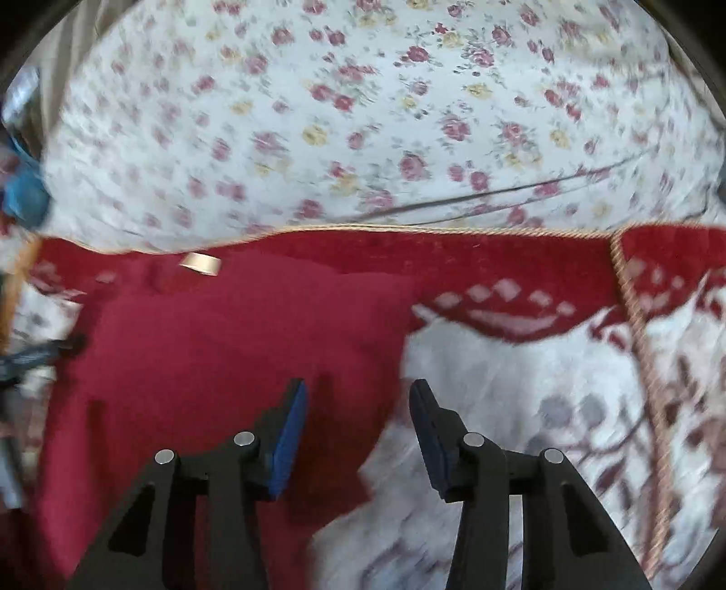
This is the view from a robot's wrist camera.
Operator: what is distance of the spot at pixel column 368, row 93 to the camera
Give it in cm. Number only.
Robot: 21.9
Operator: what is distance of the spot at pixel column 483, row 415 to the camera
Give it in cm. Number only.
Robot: 14.6
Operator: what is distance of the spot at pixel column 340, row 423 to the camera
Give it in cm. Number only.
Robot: 13.5
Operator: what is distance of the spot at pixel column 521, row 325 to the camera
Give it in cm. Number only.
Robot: 18.6
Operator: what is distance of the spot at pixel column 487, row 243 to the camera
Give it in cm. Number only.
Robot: 25.1
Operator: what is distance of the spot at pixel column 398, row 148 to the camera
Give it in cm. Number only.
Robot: 23.5
